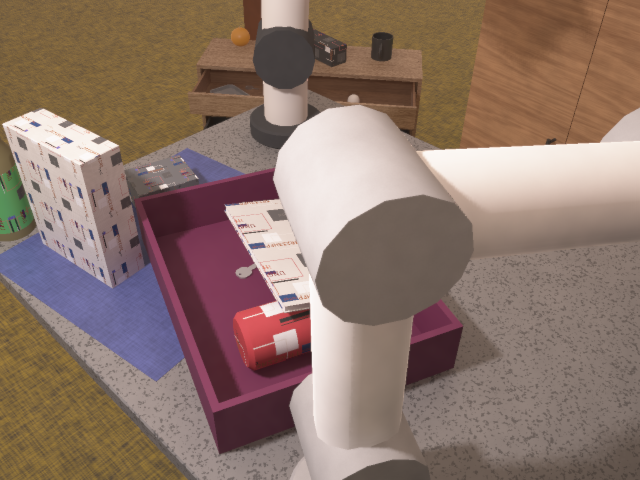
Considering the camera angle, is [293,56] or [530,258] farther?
[293,56]

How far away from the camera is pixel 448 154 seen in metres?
0.395

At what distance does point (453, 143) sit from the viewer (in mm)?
2838

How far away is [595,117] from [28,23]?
356.5cm

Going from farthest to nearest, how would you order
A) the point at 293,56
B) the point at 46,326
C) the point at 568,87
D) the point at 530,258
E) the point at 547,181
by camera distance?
the point at 568,87, the point at 293,56, the point at 530,258, the point at 46,326, the point at 547,181

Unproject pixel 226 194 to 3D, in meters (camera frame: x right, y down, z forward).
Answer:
(-0.144, -0.070, 0.968)

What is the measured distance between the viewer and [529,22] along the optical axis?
1539mm

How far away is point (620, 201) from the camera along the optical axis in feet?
1.361

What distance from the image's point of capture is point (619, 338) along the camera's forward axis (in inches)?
32.36

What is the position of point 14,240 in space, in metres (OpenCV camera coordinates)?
(-0.463, 0.001, 0.957)

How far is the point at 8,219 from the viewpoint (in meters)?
0.933

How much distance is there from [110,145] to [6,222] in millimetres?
269

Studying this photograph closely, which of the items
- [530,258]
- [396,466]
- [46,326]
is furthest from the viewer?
[530,258]

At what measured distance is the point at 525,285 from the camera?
0.897m

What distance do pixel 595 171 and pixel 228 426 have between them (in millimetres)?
441

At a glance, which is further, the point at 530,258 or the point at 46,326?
the point at 530,258

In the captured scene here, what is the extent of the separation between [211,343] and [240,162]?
0.433m

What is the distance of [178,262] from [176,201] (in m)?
0.092

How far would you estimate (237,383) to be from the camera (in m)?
0.752

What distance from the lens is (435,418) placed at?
28.44 inches

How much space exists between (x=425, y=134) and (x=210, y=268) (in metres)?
2.153

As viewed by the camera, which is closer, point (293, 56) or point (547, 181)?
point (547, 181)

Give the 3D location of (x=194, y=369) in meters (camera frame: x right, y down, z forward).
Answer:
(-0.140, 0.144, 0.703)
